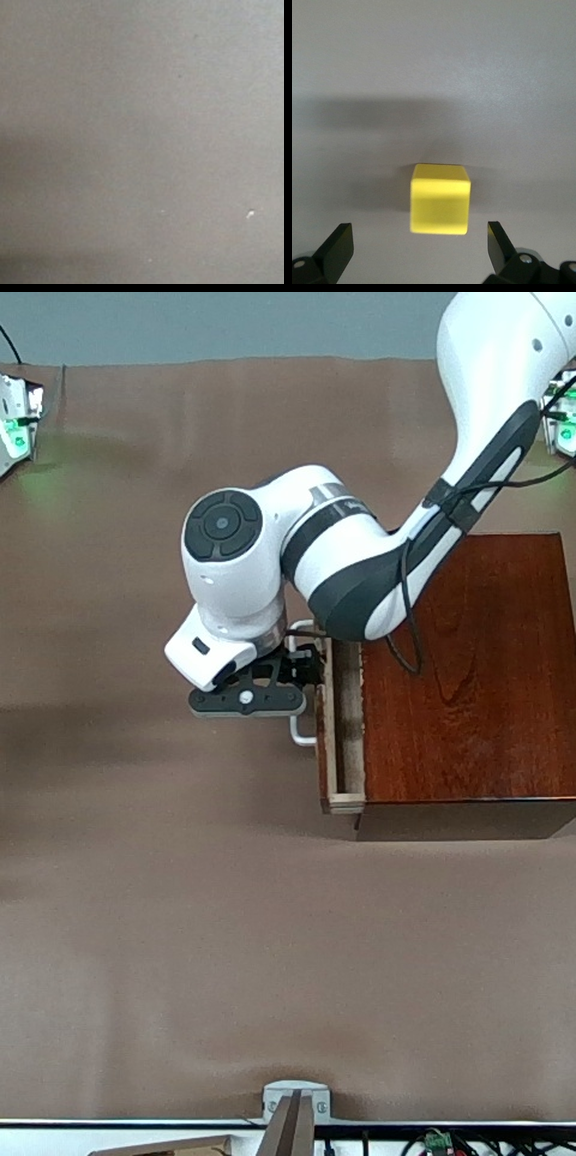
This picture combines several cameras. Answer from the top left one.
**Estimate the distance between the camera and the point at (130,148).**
roughly 280 mm

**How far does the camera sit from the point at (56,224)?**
roughly 283 mm

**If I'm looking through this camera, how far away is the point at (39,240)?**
roughly 284 mm

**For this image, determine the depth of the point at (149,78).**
roughly 276 mm

